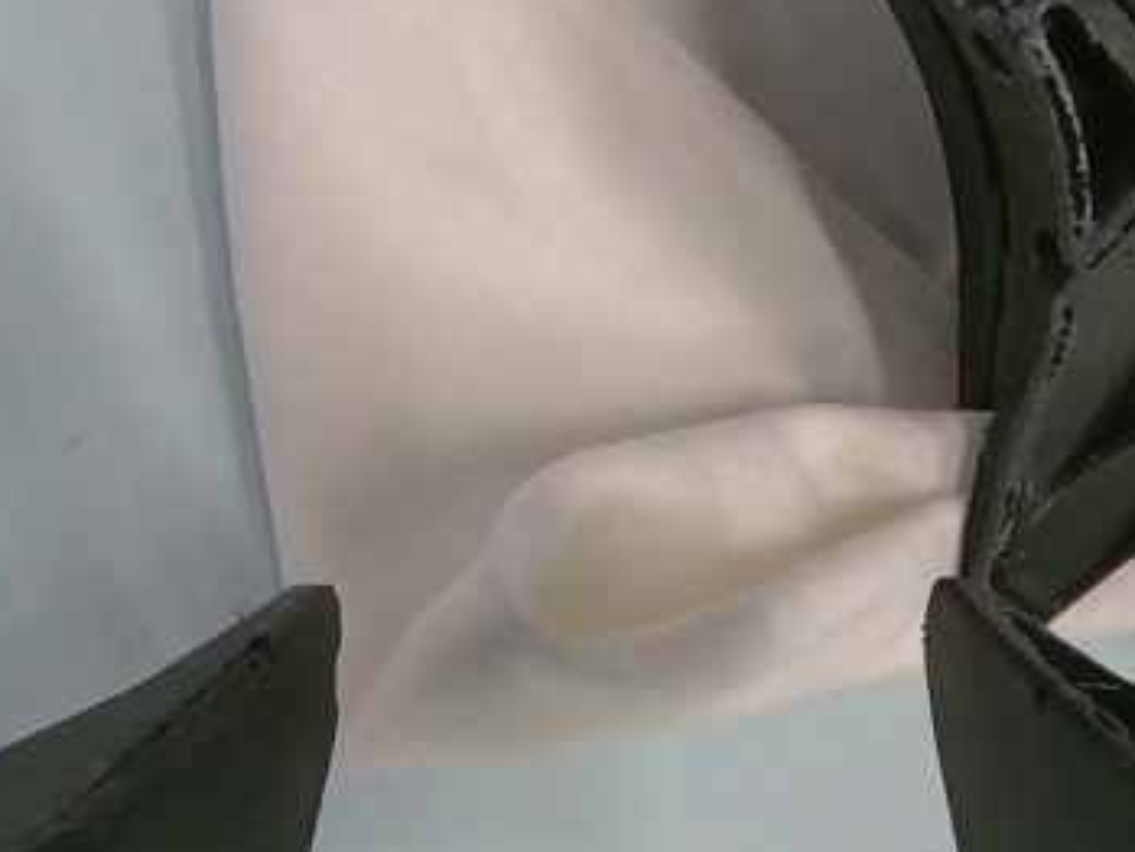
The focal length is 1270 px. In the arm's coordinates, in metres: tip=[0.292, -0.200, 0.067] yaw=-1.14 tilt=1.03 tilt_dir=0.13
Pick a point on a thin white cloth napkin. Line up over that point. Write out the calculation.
Thin white cloth napkin: pixel (593, 226)
Where the gripper would land: (474, 603)
Error right in the image ≈ 0.020 m
Error up in the image ≈ 0.062 m
Image right, in the arm's axes = (cos(yaw), sin(yaw)) = (cos(-1.14), sin(-1.14)) = (0.418, -0.909)
Image up, in the arm's axes = (-sin(yaw), cos(yaw)) = (0.909, 0.418)
Move = error right × image right + error up × image up = 0.020 × (0.418, -0.909) + 0.062 × (0.909, 0.418) = (0.065, 0.008) m
Target = tip + move = (0.292, -0.200) + (0.065, 0.008) = (0.357, -0.192) m
Length of the move = √(0.065² + 0.008²) = 0.065 m
Lined up before moving (within 0.02 m)? 0.065 ≥ 0.02, so no
